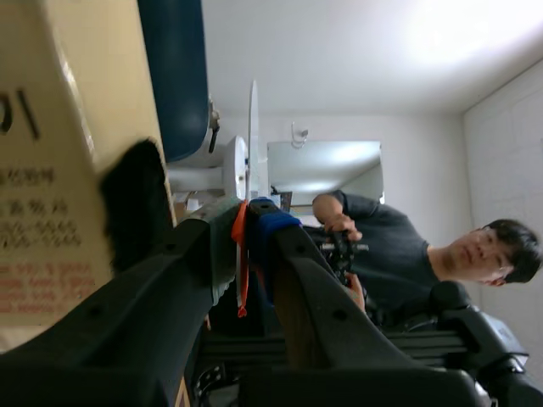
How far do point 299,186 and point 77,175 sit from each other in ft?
10.075

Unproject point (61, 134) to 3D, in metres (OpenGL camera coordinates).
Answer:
(-0.088, 0.027, -0.134)

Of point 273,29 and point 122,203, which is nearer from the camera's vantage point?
point 122,203

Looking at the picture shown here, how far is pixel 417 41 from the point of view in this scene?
1801 millimetres

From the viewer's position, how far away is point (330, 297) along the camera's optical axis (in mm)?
69

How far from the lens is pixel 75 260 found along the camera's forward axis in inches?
6.53

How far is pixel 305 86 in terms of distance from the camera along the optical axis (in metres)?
2.278

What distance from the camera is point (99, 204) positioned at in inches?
5.98

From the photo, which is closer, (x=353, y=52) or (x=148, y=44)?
(x=148, y=44)

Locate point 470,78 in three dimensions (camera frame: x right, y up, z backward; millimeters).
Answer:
(1284, 816, -2173)

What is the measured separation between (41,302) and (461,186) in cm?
295.0

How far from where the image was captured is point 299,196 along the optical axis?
123.73 inches

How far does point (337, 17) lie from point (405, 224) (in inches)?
43.09

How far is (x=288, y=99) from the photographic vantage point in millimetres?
2454

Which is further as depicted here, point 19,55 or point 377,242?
point 377,242

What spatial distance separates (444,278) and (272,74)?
160.8cm

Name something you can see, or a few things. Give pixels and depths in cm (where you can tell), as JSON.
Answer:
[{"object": "person", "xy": [382, 255], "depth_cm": 105.9}, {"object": "orange-red strip", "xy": [242, 264]}]

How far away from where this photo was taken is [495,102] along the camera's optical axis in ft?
7.666
